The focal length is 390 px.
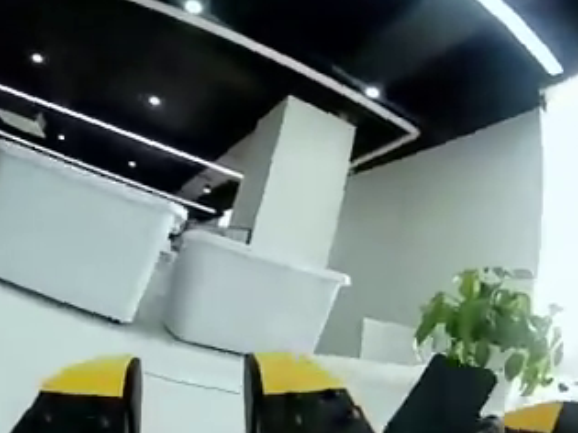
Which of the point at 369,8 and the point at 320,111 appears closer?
the point at 369,8

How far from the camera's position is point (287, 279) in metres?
0.87

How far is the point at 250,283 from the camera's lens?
83.5 centimetres

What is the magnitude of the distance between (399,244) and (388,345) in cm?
220.5

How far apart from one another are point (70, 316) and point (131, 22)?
10.446 feet

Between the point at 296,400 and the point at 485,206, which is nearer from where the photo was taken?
the point at 296,400

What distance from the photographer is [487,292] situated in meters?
0.89

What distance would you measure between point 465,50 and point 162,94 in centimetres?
320.0

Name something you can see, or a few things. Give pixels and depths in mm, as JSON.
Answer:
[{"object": "clamp", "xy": [450, 400], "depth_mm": 245}, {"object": "potted plant", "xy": [490, 327], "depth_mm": 784}]

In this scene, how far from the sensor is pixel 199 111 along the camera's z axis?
425.9cm

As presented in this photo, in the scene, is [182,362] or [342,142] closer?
[182,362]

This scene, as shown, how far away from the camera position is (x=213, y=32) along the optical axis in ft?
9.17

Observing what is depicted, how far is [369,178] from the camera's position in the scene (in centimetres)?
443.4

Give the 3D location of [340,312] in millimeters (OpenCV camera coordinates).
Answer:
(570, 1011, 4000)

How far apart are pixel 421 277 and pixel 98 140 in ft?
15.55

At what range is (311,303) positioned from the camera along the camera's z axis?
899mm

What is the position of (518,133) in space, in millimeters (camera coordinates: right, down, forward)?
(1856, -561, 2627)

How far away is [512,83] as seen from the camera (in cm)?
266.4
